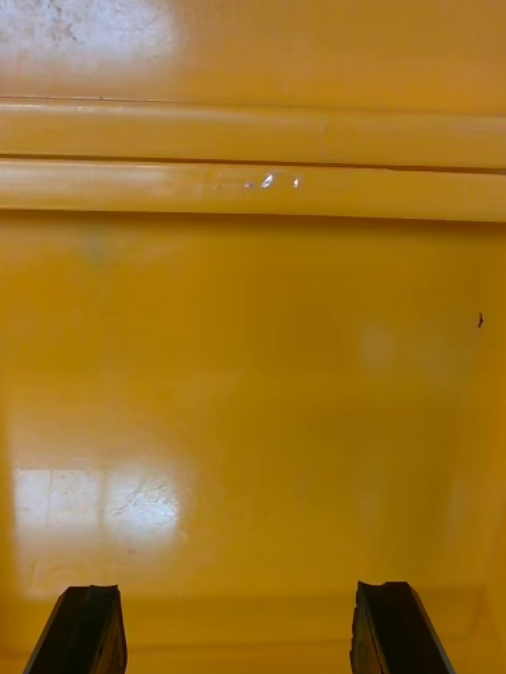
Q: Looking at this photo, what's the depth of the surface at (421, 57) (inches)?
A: 9 in
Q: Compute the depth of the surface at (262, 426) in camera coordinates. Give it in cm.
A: 27 cm
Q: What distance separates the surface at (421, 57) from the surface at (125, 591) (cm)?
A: 31 cm
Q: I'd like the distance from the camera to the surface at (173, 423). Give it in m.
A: 0.26 m
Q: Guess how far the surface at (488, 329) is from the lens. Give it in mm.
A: 260 mm
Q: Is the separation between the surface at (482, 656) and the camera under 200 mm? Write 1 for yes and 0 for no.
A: 0
